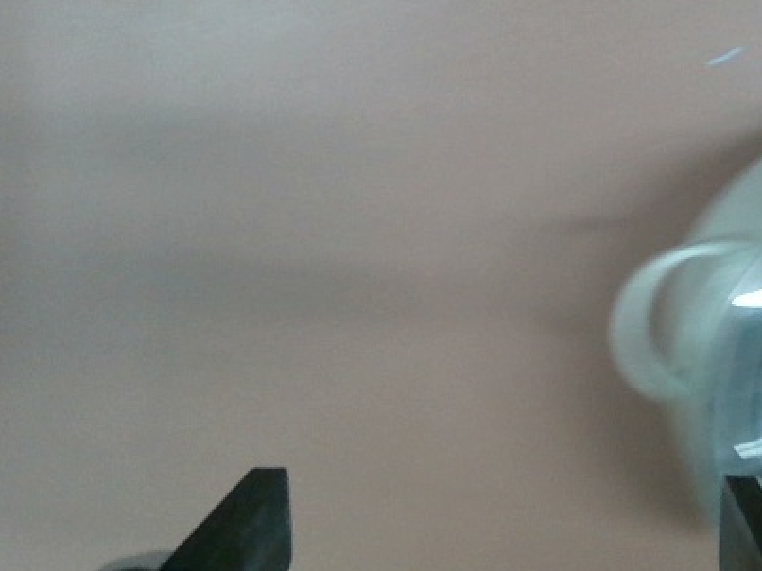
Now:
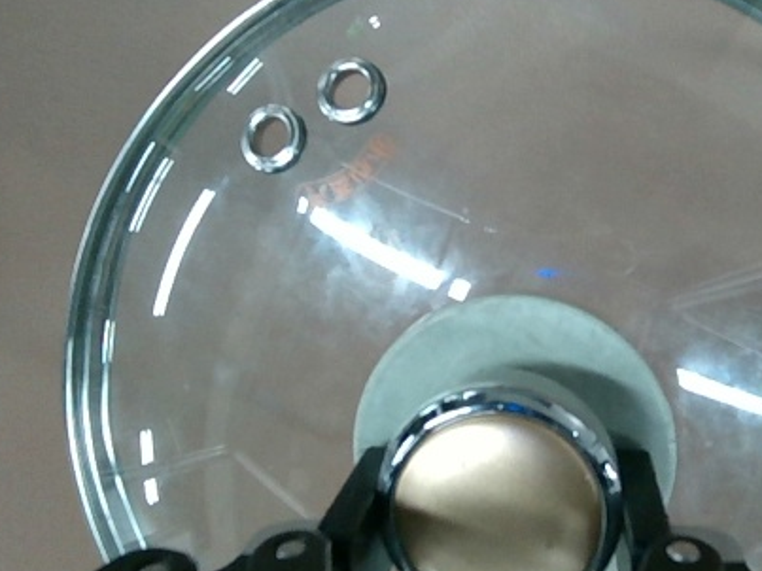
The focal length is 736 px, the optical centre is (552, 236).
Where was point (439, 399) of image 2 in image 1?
moved
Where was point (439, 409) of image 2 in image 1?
moved
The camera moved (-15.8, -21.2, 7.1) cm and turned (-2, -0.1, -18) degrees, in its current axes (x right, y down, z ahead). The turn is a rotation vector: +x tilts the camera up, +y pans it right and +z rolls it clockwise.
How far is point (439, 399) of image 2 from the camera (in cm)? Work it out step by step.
In image 1: it moved, so can't triangulate
Depth: about 13.2 cm
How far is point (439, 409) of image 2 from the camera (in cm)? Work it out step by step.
In image 1: it moved, so can't triangulate
Depth: about 13.1 cm
